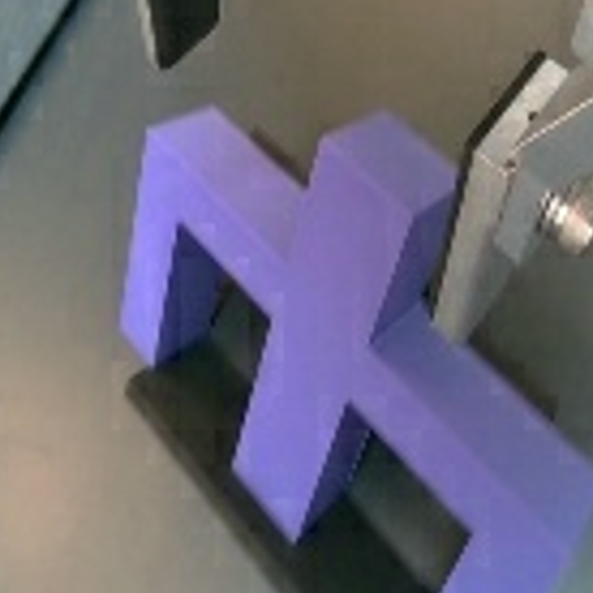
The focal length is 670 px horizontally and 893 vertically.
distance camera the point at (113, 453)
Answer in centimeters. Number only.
28.2

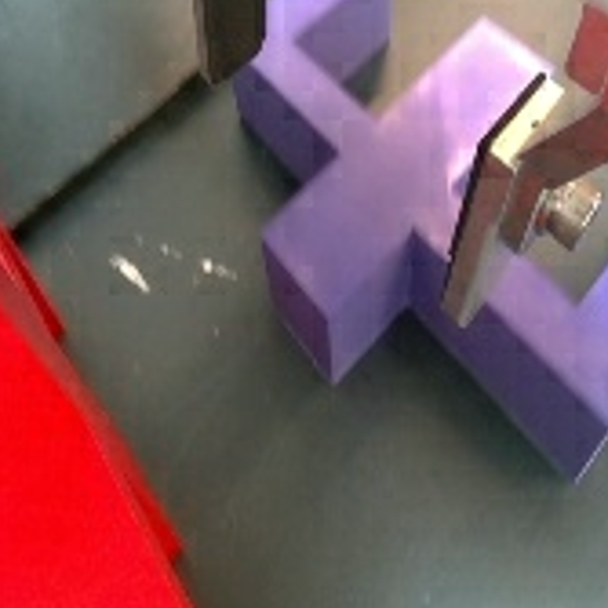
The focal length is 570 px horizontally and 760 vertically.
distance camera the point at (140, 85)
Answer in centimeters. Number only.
22.1

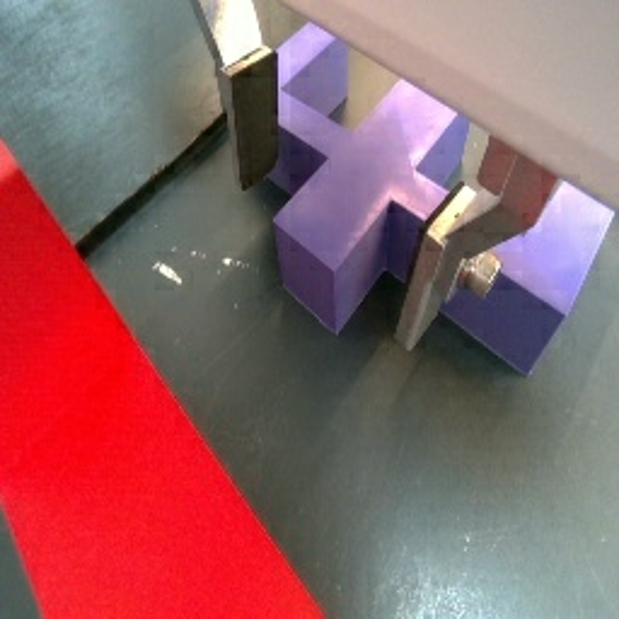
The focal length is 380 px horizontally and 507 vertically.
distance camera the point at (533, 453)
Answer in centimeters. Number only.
12.5

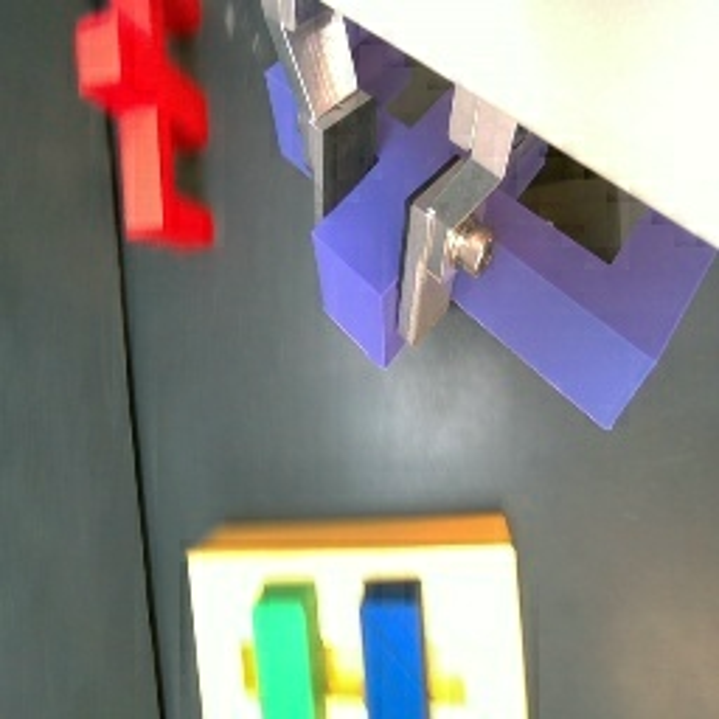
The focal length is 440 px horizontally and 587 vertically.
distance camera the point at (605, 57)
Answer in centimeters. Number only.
5.9

